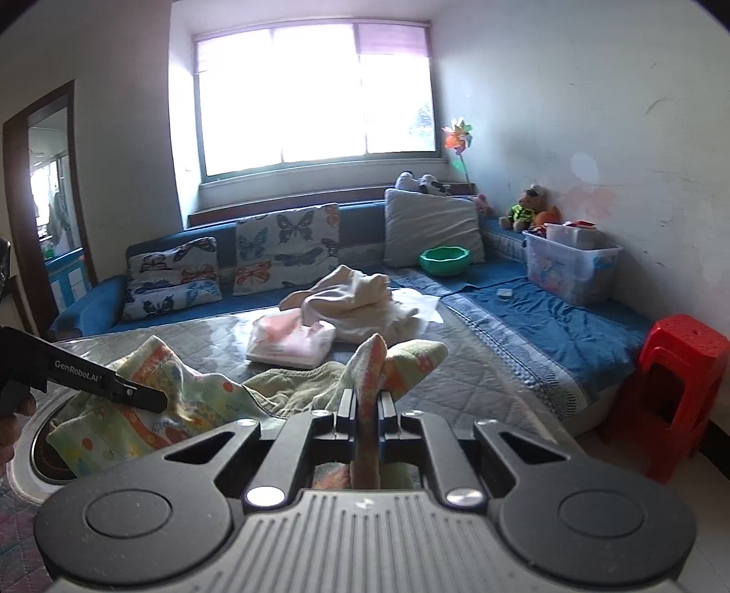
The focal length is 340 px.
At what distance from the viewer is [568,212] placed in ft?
4.93

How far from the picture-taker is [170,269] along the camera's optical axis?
5.762ft

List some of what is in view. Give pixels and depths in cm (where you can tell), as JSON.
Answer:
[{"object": "red stool", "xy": [675, 392]}, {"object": "green bowl", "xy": [445, 261], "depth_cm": 165.6}, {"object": "cloth", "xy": [182, 404], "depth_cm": 24.5}, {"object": "clear storage box", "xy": [570, 267]}, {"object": "blue sofa", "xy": [547, 319], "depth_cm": 116.4}]

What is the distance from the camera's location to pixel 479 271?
172.4cm

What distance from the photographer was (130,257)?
174.3 cm

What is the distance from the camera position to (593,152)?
3.971 feet

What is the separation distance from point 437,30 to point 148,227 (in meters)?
2.90

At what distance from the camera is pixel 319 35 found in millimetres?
2176

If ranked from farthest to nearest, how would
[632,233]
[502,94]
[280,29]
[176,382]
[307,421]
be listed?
[280,29]
[502,94]
[632,233]
[176,382]
[307,421]

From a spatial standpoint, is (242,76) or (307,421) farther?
(242,76)

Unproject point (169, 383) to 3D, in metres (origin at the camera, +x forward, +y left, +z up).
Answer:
(0.248, 0.165, -0.057)

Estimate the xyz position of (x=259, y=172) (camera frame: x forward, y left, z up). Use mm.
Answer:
(2483, 853, 1162)

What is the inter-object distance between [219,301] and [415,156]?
2102 mm

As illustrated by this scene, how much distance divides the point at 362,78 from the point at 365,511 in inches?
125.59

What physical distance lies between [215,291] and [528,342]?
5.152 ft

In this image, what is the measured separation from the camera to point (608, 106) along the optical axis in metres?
1.01

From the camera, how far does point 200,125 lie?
2294 millimetres

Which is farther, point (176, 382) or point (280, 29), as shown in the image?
point (280, 29)
